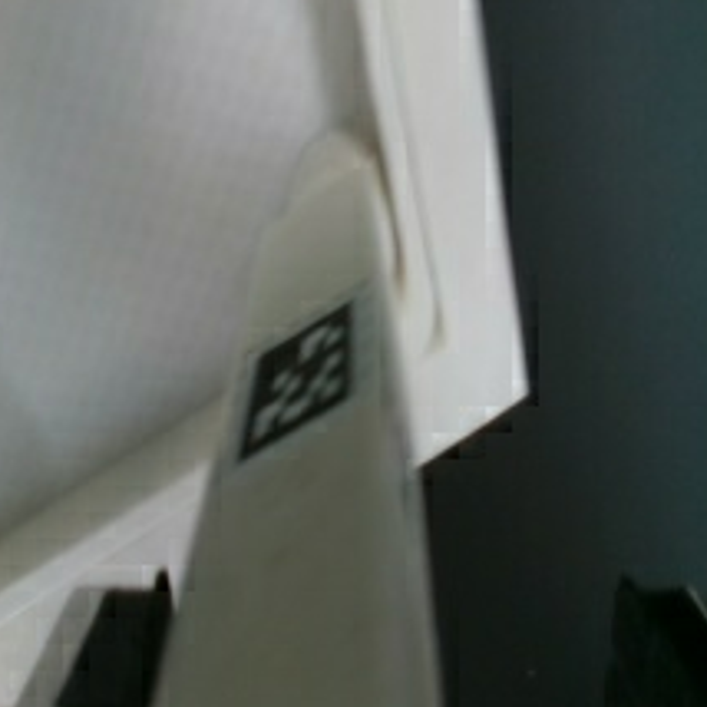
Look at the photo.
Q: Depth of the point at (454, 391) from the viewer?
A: 16.2 centimeters
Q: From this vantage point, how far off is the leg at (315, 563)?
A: 7.1 centimeters
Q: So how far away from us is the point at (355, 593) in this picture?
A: 6.6 centimeters
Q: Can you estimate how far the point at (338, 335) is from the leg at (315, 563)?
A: 3.2 centimeters
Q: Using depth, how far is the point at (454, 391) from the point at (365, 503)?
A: 9.2 centimeters
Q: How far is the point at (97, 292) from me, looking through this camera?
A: 17.8 centimeters
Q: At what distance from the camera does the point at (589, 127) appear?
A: 17.3 centimeters
